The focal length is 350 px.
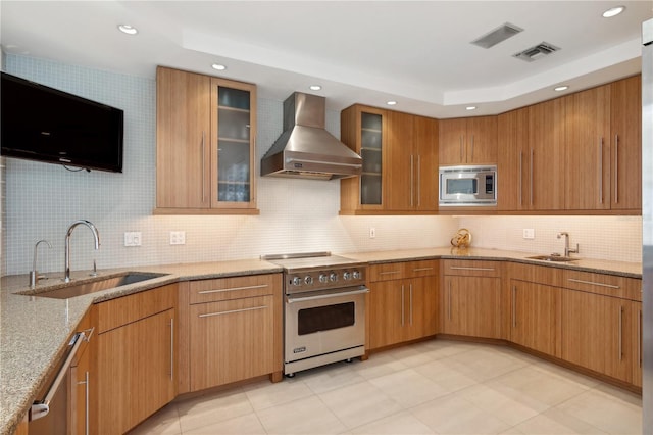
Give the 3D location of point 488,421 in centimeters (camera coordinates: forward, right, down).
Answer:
(223, 103, 129)

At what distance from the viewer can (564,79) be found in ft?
9.32

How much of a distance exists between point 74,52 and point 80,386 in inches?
83.2

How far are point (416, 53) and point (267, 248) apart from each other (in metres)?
2.08

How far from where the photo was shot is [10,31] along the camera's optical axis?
2086mm

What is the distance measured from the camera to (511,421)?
2.23 m

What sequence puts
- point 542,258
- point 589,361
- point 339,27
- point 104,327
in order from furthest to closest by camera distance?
point 542,258 → point 589,361 → point 339,27 → point 104,327

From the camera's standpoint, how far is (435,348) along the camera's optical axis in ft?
11.2

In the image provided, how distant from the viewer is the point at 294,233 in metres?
3.43

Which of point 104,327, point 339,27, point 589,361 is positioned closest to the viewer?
point 104,327

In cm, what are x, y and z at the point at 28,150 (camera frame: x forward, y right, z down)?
(201, -171, -38)

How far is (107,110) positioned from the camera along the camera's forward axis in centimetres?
247

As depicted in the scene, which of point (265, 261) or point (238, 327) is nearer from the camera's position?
point (238, 327)

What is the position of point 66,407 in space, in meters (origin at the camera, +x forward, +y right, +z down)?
(1.38, -1.02, 0.75)

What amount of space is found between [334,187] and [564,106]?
2228 mm

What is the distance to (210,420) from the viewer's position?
7.40 feet

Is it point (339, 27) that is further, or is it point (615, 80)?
point (615, 80)

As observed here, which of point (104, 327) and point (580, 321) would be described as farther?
point (580, 321)

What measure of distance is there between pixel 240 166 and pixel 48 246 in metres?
1.44

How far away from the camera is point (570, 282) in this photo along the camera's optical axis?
288 centimetres

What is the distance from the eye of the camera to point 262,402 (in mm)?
2463

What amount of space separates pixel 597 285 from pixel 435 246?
1.78 meters

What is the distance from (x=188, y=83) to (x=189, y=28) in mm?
437
